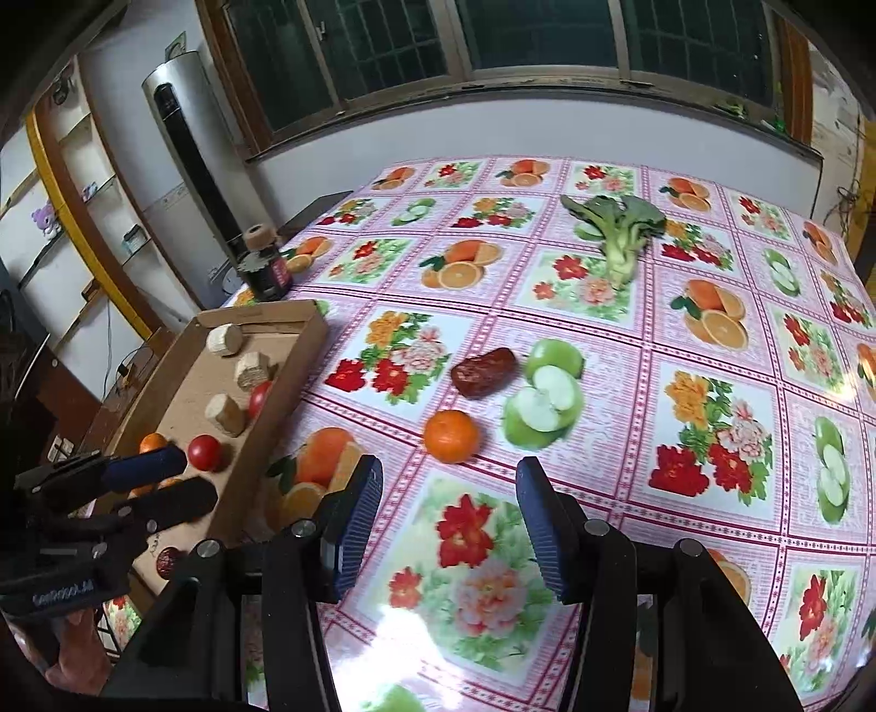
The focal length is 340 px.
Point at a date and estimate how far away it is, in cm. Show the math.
Location: (483, 373)
Edge pixels: (454, 386), (517, 359)
Span in the image = sqrt((517 - 454)^2 + (386 - 359)^2) = 69 px
True span ≈ 4.4 cm
Depth = focal length * true span / span in the image = 340 * 4.4 / 69 = 21.7 cm
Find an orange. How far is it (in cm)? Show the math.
Location: (450, 437)
Edge pixels: (422, 437), (480, 437)
Span in the image = 480 - 422 = 58 px
True span ≈ 3.3 cm
Depth = focal length * true span / span in the image = 340 * 3.3 / 58 = 19.3 cm
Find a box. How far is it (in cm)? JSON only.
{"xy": [274, 384], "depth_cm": 22.5}
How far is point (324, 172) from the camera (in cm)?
145.6
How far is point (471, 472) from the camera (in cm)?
19.3
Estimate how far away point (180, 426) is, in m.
0.262
